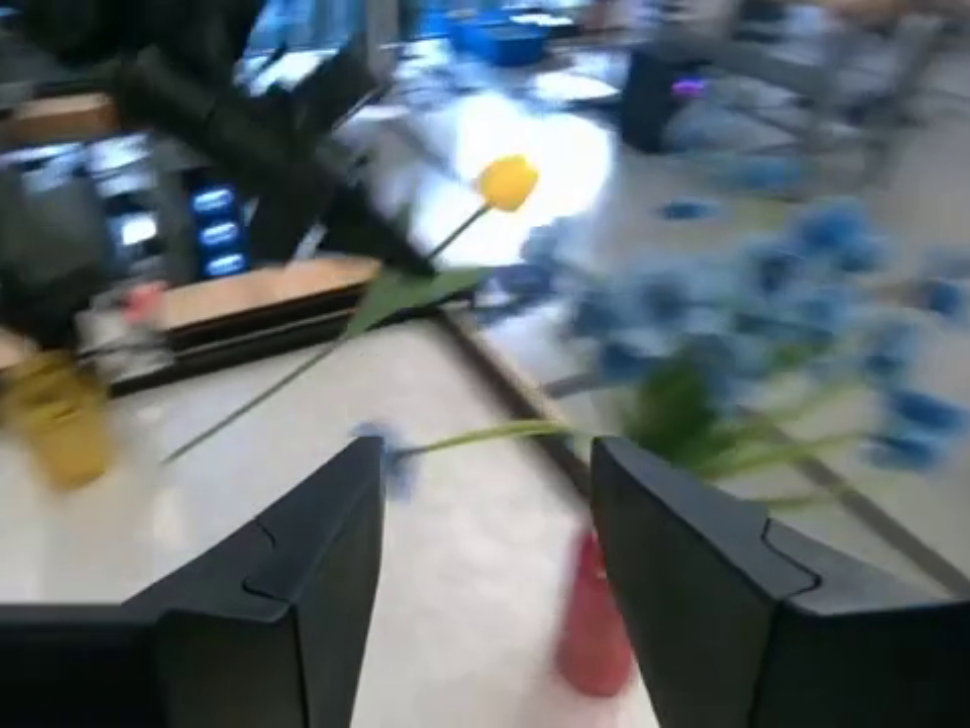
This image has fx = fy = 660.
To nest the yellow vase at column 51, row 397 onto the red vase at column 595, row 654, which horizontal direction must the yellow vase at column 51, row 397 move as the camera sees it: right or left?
right
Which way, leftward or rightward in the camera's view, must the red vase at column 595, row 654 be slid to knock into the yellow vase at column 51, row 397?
leftward
